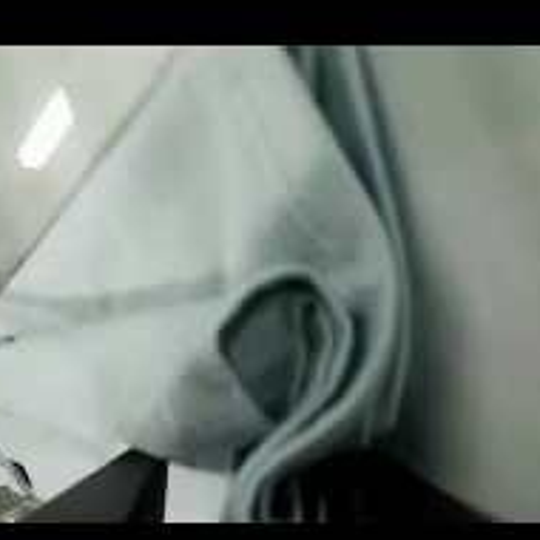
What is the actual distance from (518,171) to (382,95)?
0.090 ft

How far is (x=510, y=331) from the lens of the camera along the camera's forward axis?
0.116 meters

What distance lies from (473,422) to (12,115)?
0.228m

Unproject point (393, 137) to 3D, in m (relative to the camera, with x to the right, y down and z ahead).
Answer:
(0.022, -0.024, 0.120)

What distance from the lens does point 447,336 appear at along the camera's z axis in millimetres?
125

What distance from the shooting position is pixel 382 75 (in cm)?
11.9

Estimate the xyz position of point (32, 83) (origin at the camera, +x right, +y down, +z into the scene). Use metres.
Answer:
(-0.091, -0.071, 0.252)

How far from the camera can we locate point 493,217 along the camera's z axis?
111 mm

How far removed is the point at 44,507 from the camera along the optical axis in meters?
0.132

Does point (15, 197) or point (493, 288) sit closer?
point (493, 288)

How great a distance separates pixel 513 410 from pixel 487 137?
0.164 feet

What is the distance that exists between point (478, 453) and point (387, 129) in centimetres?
6.6

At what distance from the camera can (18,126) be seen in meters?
0.273

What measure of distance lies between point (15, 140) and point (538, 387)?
9.31 inches

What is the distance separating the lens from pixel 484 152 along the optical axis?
0.359 ft

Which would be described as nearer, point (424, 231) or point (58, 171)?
point (424, 231)

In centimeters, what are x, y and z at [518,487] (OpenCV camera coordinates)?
(4.8, 4.2, 12.6)

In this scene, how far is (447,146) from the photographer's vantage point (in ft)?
0.375

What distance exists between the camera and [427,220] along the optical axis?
0.121 meters
